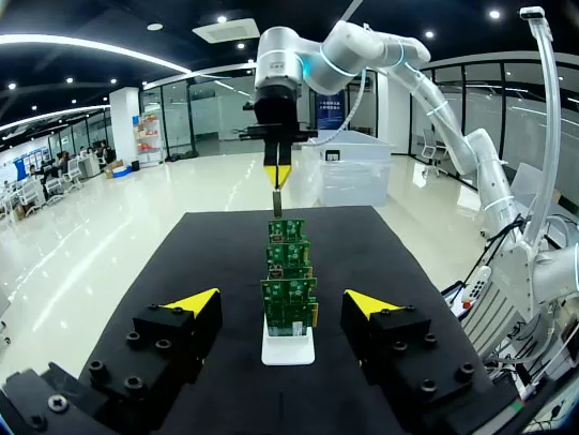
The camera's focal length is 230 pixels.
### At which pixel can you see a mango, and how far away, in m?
I don't see the mango anywhere in the frame.

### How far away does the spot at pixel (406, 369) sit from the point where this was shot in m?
~0.05 m

